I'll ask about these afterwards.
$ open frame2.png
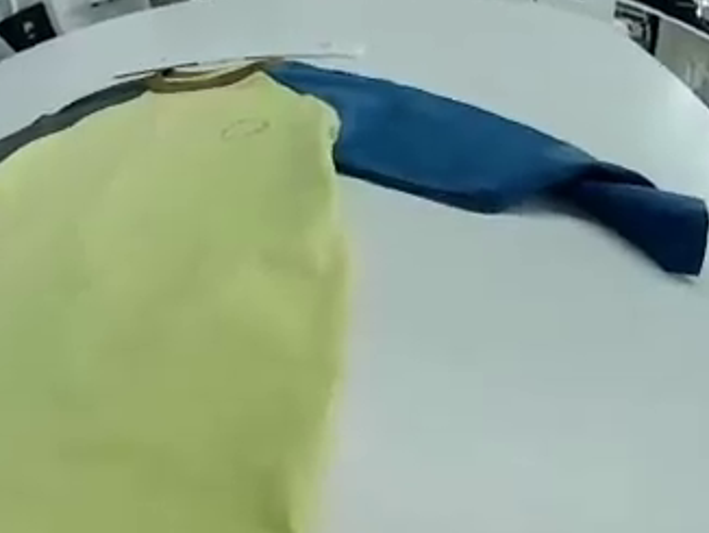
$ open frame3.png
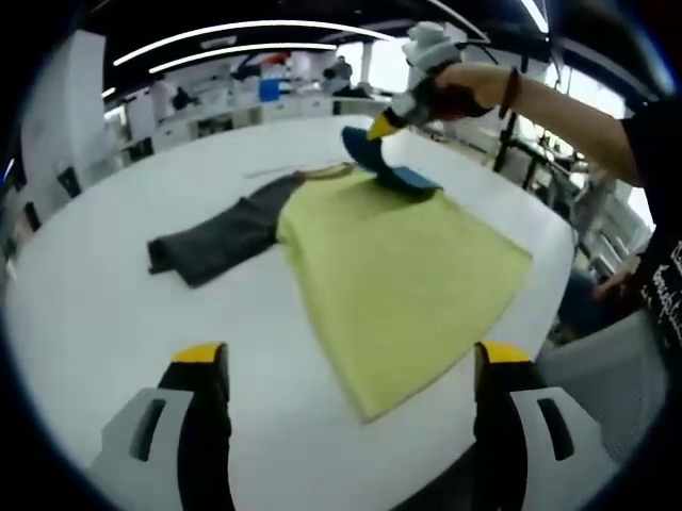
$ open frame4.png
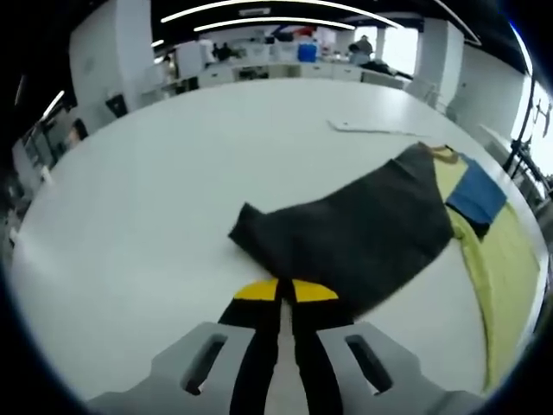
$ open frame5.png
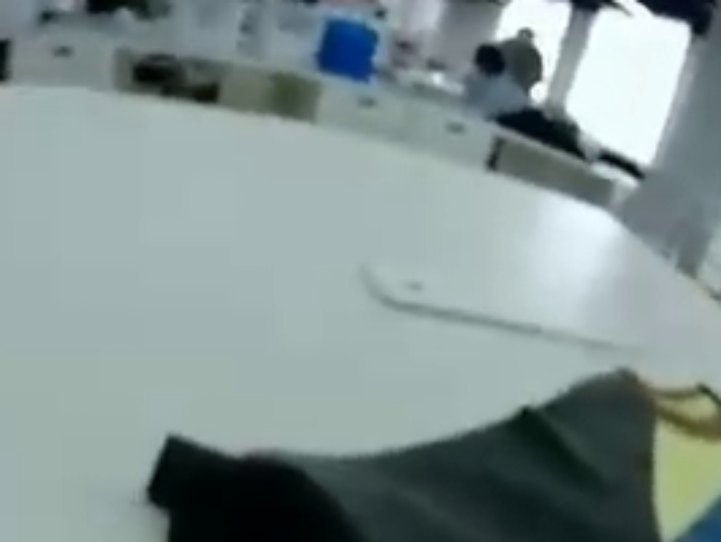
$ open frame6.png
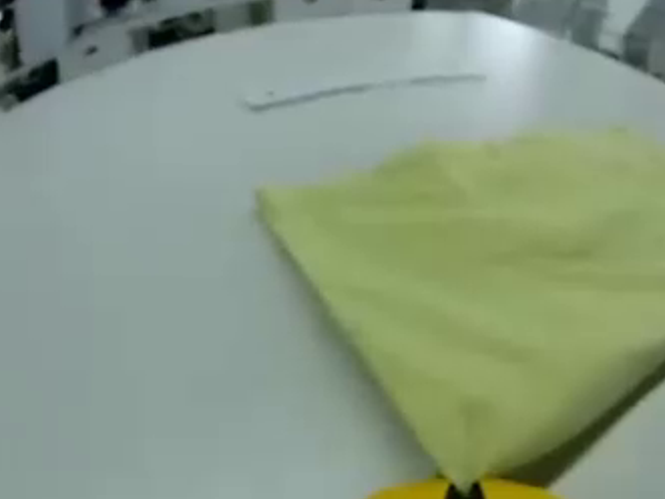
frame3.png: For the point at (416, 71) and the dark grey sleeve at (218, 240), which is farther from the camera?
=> dark grey sleeve at (218, 240)
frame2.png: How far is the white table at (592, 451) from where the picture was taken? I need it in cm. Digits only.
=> 13.4
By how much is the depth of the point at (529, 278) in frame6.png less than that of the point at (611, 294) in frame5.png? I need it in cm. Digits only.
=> 39.8
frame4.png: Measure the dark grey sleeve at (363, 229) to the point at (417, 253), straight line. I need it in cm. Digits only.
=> 6.2
